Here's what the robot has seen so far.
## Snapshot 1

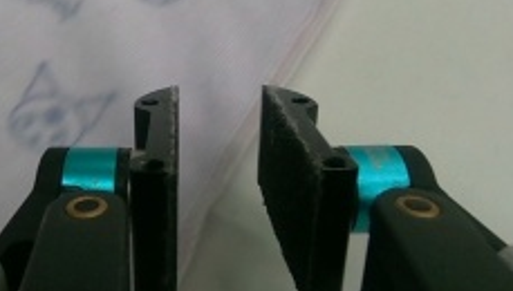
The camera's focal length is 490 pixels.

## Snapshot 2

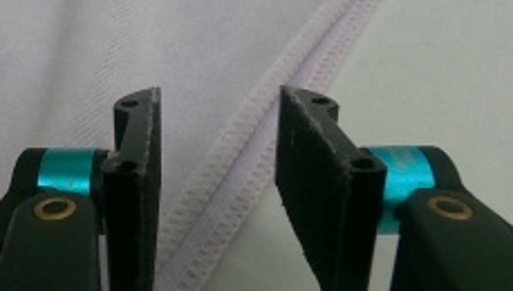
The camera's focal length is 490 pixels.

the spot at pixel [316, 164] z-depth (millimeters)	79
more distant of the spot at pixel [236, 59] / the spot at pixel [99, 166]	spot at pixel [236, 59]
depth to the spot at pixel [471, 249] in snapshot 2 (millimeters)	62
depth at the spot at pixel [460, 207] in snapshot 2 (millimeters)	70
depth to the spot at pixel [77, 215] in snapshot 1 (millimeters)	65
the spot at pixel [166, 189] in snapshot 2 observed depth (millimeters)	120
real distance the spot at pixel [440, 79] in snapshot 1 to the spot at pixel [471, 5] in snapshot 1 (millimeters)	30
